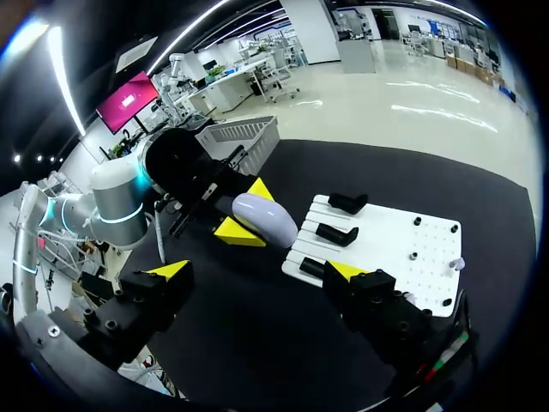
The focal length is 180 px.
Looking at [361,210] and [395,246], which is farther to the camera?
[361,210]

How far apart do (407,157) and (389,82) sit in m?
3.18

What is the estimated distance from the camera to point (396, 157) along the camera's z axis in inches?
12.27

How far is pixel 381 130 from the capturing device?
4.850 ft

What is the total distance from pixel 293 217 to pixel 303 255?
8.1 cm

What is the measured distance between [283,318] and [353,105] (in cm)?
251.5

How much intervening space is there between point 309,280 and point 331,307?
5.6 cm

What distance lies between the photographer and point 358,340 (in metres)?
0.16

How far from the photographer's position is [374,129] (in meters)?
1.52

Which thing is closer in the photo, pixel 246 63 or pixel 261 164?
pixel 261 164

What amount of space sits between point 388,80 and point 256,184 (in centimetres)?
364.5

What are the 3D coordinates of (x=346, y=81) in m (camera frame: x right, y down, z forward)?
(1.495, -2.134, 2.513)

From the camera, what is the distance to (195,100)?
11.951 ft

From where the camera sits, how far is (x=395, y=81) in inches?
80.03

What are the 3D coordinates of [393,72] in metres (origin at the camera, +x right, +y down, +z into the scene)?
(2.668, -2.640, 2.302)

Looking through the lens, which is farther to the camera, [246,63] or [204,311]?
[246,63]

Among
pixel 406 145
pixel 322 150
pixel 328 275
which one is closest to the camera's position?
pixel 328 275

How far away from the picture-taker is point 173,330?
26.4 centimetres

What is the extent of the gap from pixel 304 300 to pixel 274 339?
7.6 centimetres

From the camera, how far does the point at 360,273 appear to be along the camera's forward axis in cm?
7.8

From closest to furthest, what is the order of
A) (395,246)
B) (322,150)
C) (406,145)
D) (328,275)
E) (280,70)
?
(328,275) < (395,246) < (322,150) < (406,145) < (280,70)

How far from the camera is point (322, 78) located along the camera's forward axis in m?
3.00

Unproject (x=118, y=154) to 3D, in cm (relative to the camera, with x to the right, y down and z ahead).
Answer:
(-201.9, -63.1, 187.1)
